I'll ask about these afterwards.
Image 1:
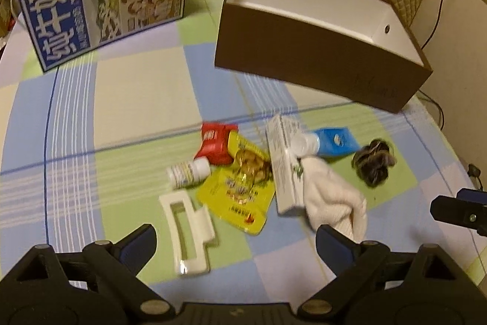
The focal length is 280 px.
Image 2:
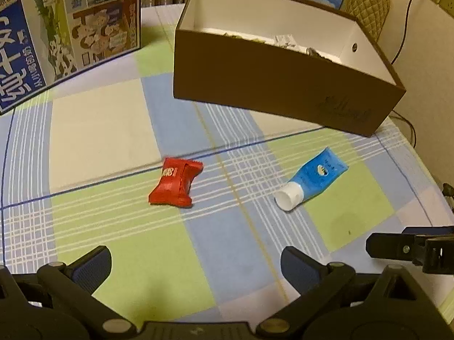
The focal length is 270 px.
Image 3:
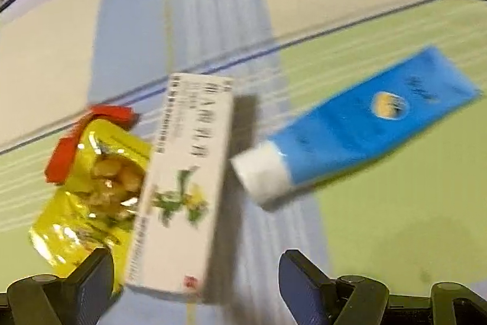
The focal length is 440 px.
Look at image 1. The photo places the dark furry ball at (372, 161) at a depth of 329 millimetres.
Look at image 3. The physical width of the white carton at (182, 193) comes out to 40 millimetres.
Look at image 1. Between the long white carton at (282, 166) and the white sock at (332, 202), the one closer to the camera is the white sock.
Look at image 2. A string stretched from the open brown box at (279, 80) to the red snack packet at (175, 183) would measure 197 millimetres.
